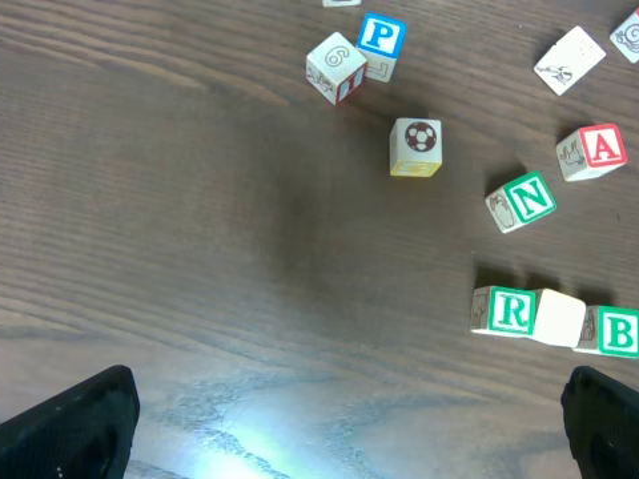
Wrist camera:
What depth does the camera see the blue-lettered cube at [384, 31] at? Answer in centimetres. 30
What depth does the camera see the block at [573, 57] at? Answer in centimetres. 31
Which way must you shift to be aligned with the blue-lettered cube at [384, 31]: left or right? right
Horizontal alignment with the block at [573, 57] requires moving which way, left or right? right
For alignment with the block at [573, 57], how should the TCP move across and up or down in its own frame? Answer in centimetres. 16 to the right, 5 up
